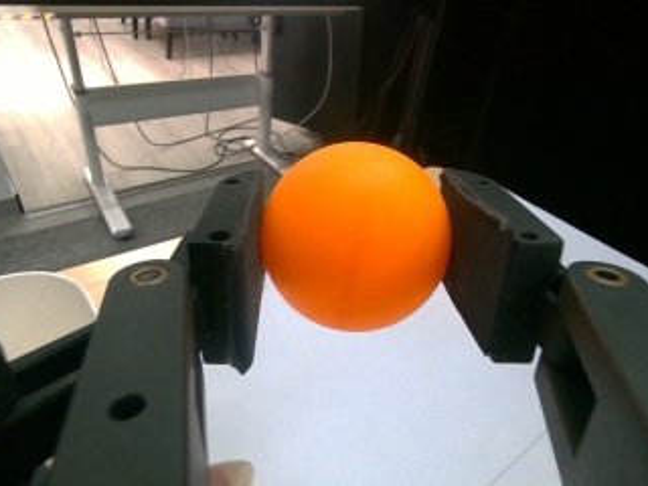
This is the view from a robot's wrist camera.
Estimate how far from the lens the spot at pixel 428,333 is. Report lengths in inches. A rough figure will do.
17 in.

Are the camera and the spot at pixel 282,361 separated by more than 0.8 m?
No.

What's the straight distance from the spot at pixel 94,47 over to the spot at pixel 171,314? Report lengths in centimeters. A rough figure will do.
395 cm.

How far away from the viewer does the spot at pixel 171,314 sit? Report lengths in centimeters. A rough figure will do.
7 cm.

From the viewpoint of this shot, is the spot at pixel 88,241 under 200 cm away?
Yes.

